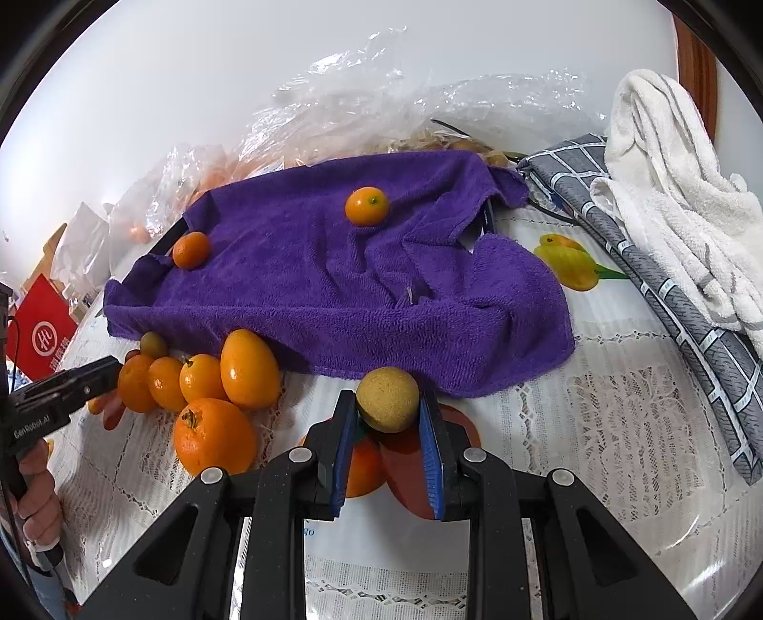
If someone pokes the right side of the oval orange fruit near column 250, row 369 from the camera's perspective, does it slide farther or closer with respect to the round yellow-brown fruit near column 388, row 398?
Farther
Which is horizontally closer to the image's left edge, the oval orange fruit near column 250, row 369 or the round yellow-brown fruit near column 388, row 398?
The oval orange fruit
